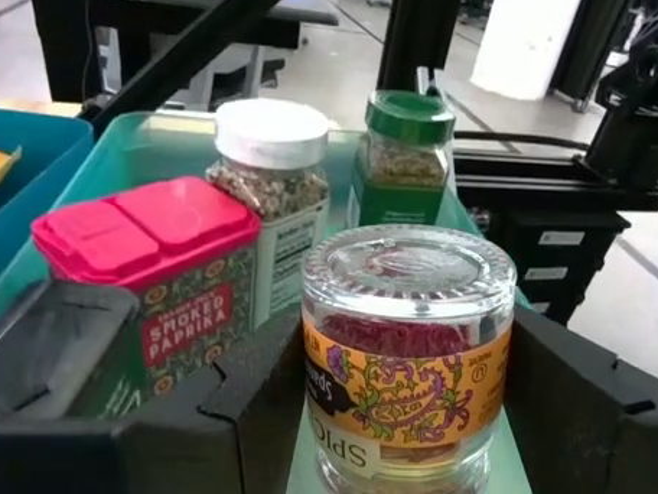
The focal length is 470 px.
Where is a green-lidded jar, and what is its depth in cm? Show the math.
Position in the image: (407, 153)
Edges: (355, 156), (451, 160)
Apparent size = √((451 - 355)² + (160 - 156)²) = 96 px
Physical size ≈ 5.0 cm
Depth = focal length · physical size / apparent size = 470 · 5.0 / 96 = 24.5 cm
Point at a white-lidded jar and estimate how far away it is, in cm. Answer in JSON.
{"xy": [272, 163], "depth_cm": 17.5}
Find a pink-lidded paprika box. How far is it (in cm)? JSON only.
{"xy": [156, 265], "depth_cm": 14.7}
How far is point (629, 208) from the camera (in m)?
0.43
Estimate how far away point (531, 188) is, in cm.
39.7
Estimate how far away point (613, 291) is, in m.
1.74
